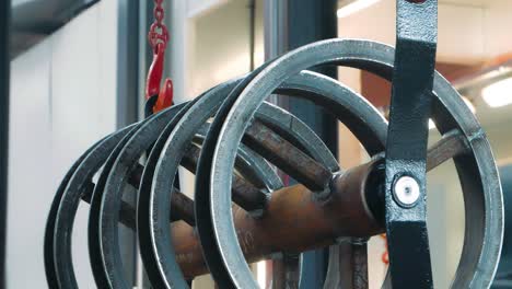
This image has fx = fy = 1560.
Now find how far the rusty metal shaft located at (291, 221) is from the bolt located at (406, 192). (in feet) Roughly is fine. Answer in a sentence.
Answer:
The direct distance between the bolt located at (406, 192) and the rusty metal shaft located at (291, 221) works out to 1 ft.
In this image, which is closer: the red hook located at (158, 79) or the bolt located at (406, 192)? Answer in a sentence.
Answer:
Of the red hook located at (158, 79) and the bolt located at (406, 192), the one in front from the camera's view is the bolt.
State how much farther from the camera point (511, 241) is than point (417, 15). (in feet) Roughly is fine. Answer in a sentence.
Answer:
From the camera, point (511, 241) is more distant than point (417, 15) by 6 ft.
At what distance from the camera does point (304, 198) appear in feet? Roughly is fine. Answer in a sentence.
Answer:
The camera sees point (304, 198) at a depth of 9 ft.
